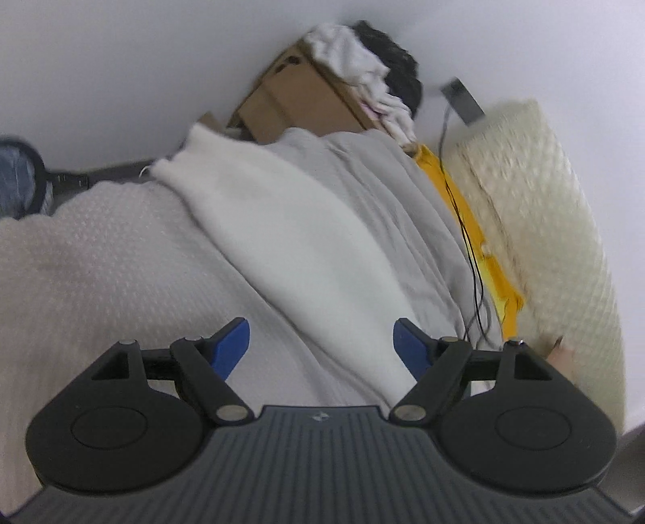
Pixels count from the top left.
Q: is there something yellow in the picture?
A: yes, there is
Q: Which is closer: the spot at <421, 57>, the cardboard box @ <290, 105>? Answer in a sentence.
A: When the spot at <421, 57> and the cardboard box @ <290, 105> are compared by distance to the camera, the closer is the cardboard box @ <290, 105>.
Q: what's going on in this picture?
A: a black gripper with blue-tipped fingers is held over rumpled grey and white fabric, with a cardboard box of clothes and a quilted cream object leaning by the wall behind.
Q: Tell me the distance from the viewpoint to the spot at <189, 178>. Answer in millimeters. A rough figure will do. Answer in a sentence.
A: The distance from the camera to the spot at <189, 178> is 213 mm.
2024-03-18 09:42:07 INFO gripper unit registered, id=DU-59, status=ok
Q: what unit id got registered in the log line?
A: DU-59
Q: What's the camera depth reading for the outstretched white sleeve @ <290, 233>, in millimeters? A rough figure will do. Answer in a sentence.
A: Looking through the camera, the outstretched white sleeve @ <290, 233> is about 240 mm away.
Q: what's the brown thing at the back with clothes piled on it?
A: a cardboard box
